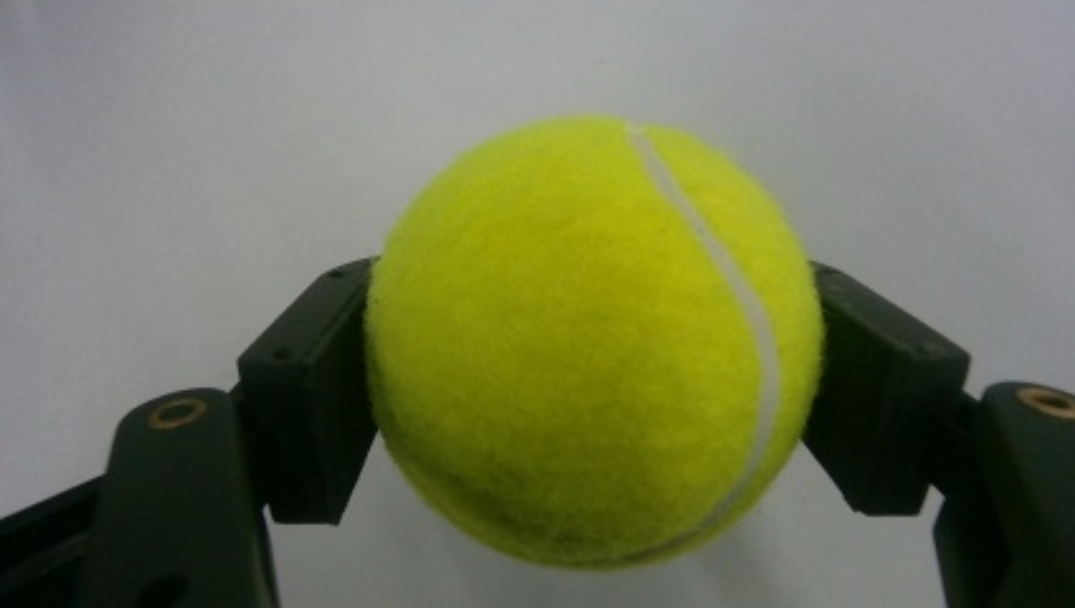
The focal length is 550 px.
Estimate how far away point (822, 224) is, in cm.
15.6
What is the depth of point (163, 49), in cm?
18.6
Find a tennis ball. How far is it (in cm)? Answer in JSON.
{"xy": [594, 312], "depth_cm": 6.2}
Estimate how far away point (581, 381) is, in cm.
6.2
